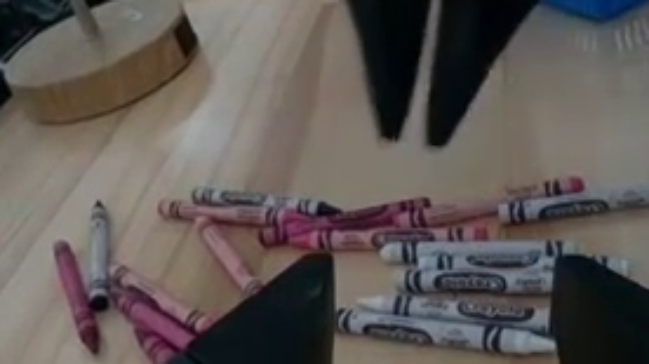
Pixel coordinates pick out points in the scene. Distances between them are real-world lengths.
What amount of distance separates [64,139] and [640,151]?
368mm

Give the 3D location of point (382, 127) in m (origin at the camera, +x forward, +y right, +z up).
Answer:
(0.303, 0.023, 0.022)

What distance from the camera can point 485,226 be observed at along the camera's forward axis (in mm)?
330

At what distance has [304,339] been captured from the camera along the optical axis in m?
0.079

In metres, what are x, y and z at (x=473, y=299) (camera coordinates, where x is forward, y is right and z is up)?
(0.296, 0.059, -0.046)

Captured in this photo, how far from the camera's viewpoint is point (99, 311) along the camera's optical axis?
0.361m

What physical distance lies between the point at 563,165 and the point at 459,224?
0.192ft

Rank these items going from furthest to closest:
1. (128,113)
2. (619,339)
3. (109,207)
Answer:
(128,113), (109,207), (619,339)

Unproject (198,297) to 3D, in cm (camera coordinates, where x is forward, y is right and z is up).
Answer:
(34.9, -5.6, -5.2)

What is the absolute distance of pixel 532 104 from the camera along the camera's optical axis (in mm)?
395

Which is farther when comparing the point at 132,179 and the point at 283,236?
the point at 132,179

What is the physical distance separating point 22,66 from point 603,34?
40.4cm

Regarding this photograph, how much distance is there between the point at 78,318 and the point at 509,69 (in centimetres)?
26.2

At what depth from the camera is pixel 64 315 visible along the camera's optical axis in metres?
0.367

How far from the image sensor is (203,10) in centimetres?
65.9

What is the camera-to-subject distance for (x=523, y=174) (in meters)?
0.352

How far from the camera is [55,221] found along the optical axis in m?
0.439

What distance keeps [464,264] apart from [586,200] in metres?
0.061

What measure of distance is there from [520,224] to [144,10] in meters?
0.379

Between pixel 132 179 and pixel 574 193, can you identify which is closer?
pixel 574 193

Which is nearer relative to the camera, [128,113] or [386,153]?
[386,153]

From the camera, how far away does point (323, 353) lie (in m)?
0.091

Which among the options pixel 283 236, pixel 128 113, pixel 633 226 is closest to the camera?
pixel 633 226
